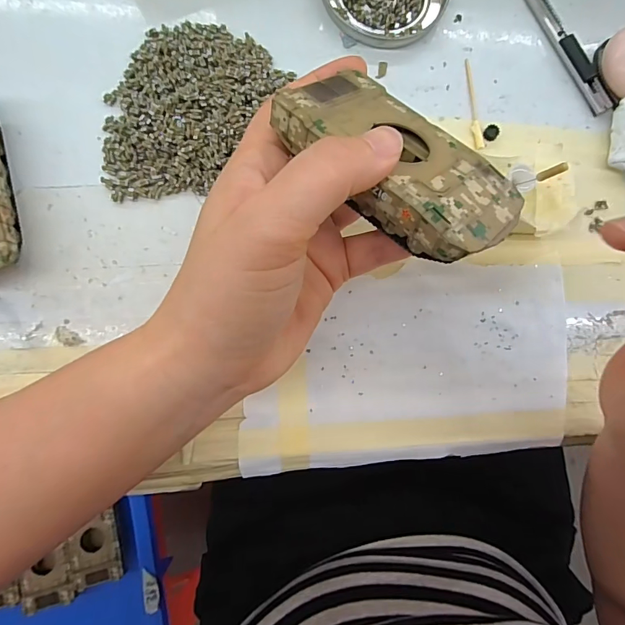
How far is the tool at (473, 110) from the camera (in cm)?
25.7
